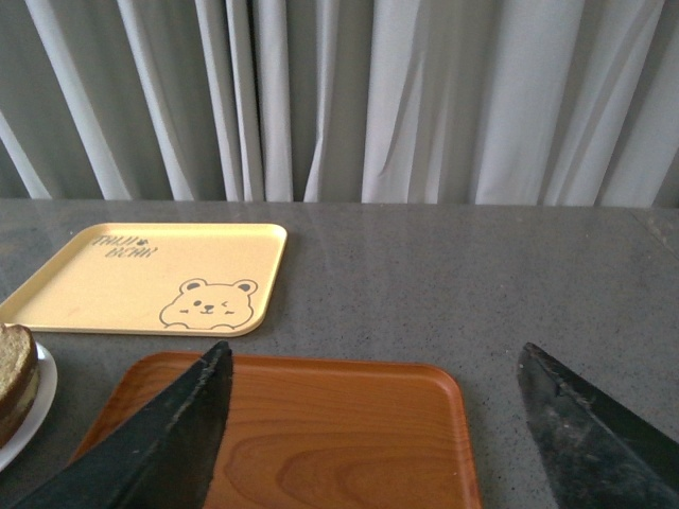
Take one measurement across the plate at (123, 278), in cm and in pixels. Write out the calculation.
True span: about 30.5 cm
Edge pixels: (30, 278), (274, 280)
Span in the image = sqrt((274 - 30)^2 + (280 - 278)^2) = 244 px
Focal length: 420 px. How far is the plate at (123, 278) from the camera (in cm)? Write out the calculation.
Depth = focal length * true span / span in the image = 420 * 30.5 / 244 = 52.5 cm
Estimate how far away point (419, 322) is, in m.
0.452
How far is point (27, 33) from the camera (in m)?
0.605
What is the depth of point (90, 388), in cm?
38.9
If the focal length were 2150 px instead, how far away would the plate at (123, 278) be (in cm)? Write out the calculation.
Depth = focal length * true span / span in the image = 2150 * 30.5 / 244 = 268.8 cm
